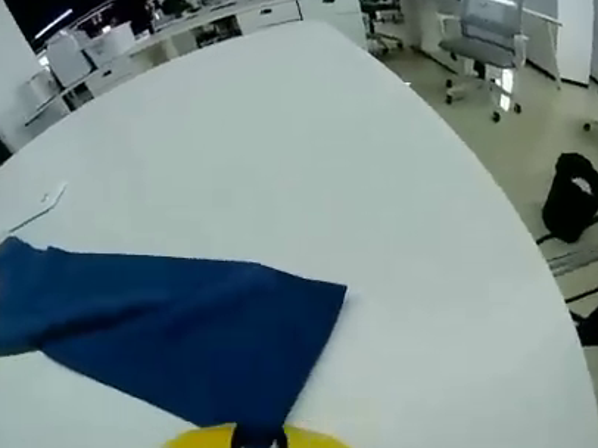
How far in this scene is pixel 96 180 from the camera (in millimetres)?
305

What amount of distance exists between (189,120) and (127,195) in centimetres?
13.4

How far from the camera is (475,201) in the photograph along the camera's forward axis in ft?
0.604

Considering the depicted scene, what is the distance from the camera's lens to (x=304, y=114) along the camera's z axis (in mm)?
295

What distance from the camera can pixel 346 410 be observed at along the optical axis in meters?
0.115

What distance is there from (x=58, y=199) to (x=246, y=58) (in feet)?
1.280

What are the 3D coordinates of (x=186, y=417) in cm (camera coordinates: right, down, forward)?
(-5.1, 9.0, 11.8)

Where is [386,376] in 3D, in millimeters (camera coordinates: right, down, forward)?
(41, 66, 123)

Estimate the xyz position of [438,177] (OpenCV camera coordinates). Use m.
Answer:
(0.099, -0.036, 0.204)

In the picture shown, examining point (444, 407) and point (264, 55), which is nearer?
point (444, 407)

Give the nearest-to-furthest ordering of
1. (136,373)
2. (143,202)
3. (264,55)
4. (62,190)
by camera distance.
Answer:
(136,373) < (143,202) < (62,190) < (264,55)

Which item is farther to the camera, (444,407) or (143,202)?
(143,202)

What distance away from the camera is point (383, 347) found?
13.3cm

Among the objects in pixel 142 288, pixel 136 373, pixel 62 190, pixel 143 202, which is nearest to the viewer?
pixel 136 373

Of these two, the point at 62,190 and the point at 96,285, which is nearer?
the point at 96,285

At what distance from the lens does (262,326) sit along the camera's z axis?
146mm

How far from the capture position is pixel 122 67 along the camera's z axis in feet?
5.853

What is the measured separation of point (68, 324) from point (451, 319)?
0.238 metres

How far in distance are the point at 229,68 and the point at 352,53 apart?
20.4 cm

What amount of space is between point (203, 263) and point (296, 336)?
0.257ft

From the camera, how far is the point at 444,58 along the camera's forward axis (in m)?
2.354

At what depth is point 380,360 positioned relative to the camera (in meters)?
0.129

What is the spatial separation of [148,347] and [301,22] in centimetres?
80.4
